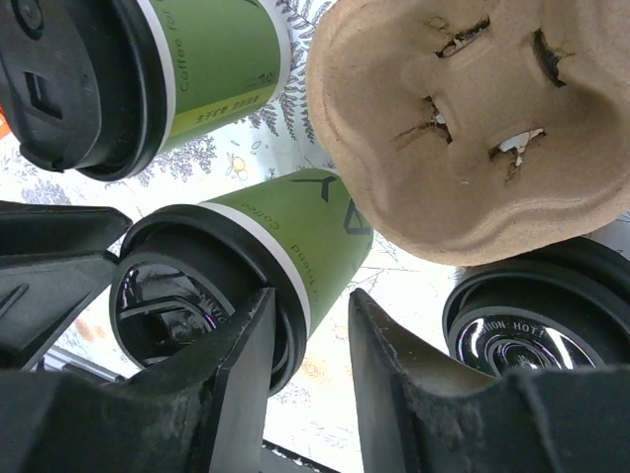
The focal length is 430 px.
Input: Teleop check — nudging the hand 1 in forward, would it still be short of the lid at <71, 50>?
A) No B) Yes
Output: B) Yes
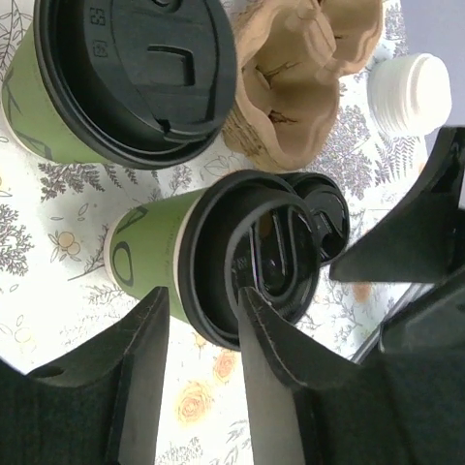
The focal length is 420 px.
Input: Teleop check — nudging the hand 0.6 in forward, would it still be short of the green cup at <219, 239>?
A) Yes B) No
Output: A) Yes
